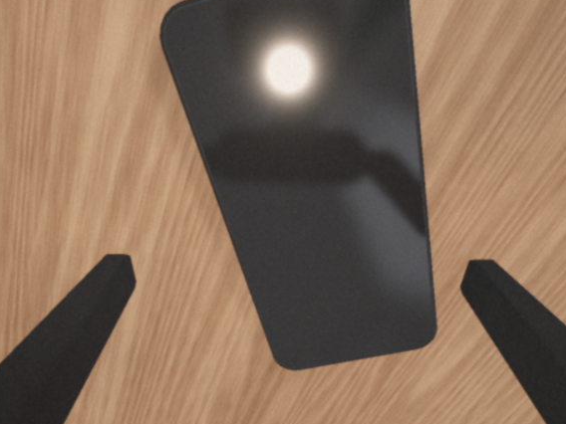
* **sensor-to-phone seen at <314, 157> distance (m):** 0.119
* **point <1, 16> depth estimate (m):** 0.108
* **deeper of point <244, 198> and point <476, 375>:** point <476, 375>
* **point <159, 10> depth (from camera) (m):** 0.108
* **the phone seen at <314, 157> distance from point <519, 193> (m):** 0.080
